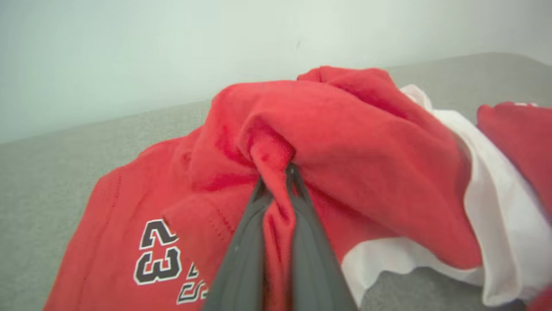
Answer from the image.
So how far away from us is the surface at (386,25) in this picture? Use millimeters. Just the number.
423
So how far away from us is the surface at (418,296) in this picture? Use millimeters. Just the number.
117
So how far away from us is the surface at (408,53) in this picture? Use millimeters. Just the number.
491
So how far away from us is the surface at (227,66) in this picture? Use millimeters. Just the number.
394
